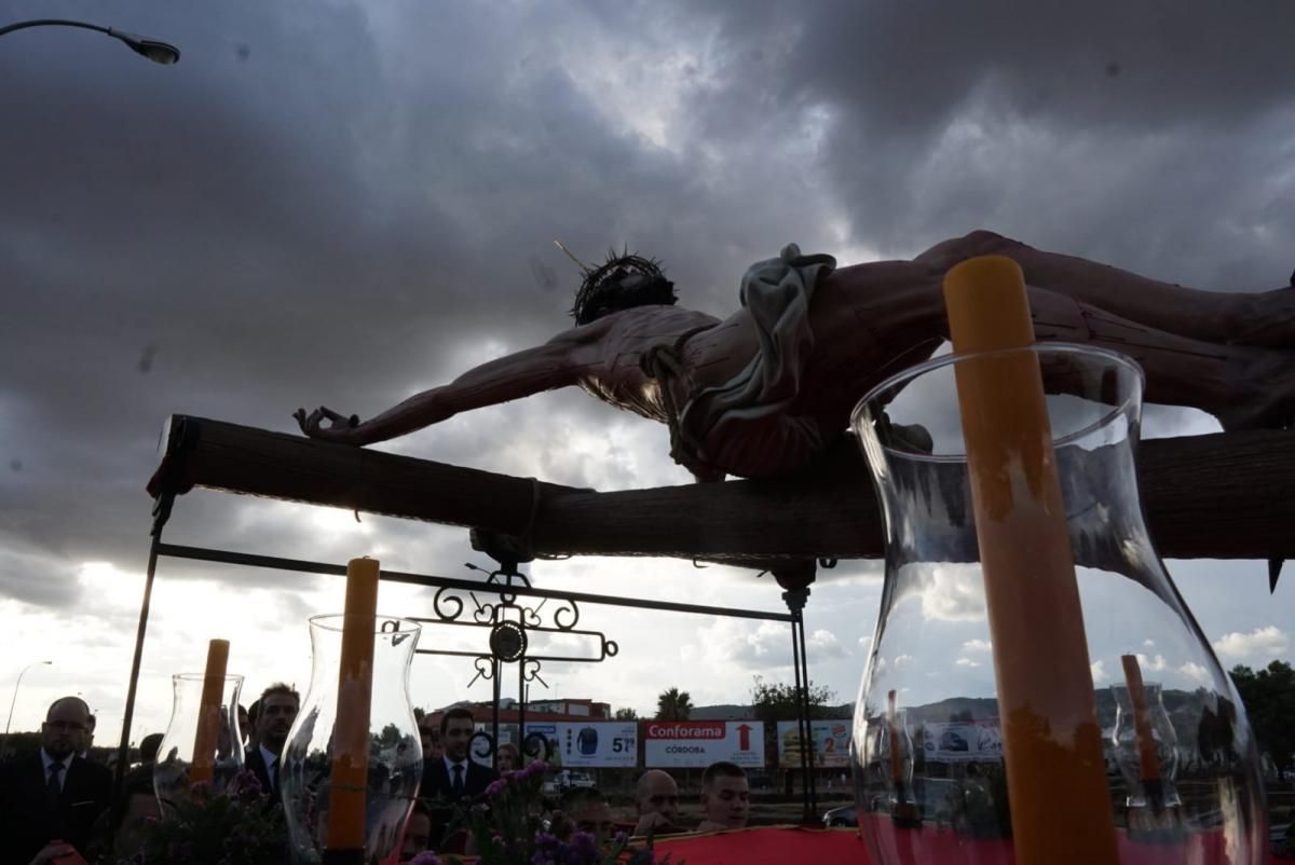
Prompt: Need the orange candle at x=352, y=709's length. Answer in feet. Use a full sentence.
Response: The longest visible dimension of the orange candle at x=352, y=709 is 1 foot.

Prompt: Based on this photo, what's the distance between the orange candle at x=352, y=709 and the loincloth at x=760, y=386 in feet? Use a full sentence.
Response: The orange candle at x=352, y=709 and the loincloth at x=760, y=386 are 4 feet apart.

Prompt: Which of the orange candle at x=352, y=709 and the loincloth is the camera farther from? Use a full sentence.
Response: Checking the orange candle at x=352, y=709 against the loincloth, the farther from the camera turns out to be the loincloth.

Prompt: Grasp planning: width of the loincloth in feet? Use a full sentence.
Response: The loincloth has a width of 1 foot.

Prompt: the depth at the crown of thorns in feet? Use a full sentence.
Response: Looking through the camera, the crown of thorns is about 10 feet away.

